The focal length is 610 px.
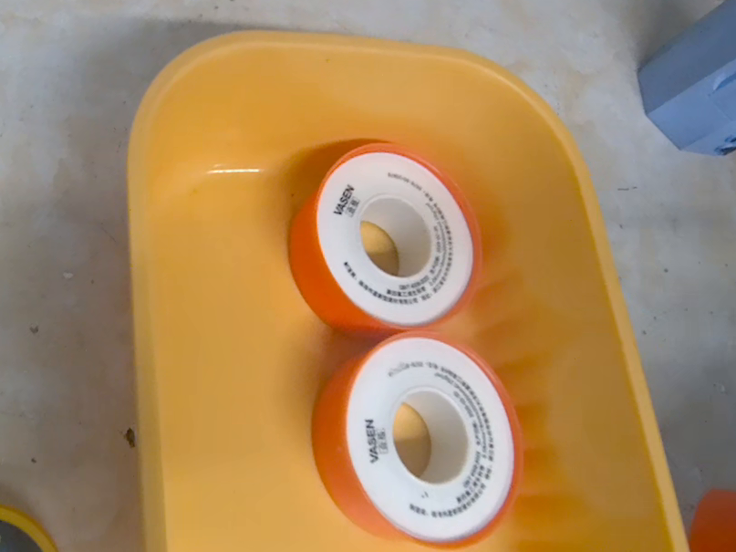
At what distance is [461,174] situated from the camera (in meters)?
0.266

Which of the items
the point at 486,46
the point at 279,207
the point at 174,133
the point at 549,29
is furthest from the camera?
the point at 549,29

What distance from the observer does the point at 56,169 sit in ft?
0.720

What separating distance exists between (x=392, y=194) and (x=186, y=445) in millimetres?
120

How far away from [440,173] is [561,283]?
58 mm

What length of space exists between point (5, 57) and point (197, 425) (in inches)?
6.32

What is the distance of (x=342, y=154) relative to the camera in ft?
0.826

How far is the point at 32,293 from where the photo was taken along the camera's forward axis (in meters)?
0.202

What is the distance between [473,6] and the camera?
353 millimetres

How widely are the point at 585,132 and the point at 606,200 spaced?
35 mm

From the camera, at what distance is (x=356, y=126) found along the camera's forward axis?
246 millimetres

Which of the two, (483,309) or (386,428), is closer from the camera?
(386,428)

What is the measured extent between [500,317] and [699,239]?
159 millimetres

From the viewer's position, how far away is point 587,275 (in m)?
0.239

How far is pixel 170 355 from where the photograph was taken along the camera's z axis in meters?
0.215

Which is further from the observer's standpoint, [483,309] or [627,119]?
[627,119]

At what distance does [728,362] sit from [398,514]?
0.211 m

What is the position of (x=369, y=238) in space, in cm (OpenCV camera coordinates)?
(-0.2, -1.4, 26.4)

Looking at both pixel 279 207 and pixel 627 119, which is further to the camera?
pixel 627 119

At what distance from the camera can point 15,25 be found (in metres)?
0.229

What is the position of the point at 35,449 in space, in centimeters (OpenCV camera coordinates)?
(-11.3, 5.6, 18.7)

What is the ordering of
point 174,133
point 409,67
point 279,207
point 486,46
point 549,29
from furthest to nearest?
point 549,29
point 486,46
point 279,207
point 409,67
point 174,133

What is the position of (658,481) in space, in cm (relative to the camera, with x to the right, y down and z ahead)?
(8.2, 5.8, 21.7)
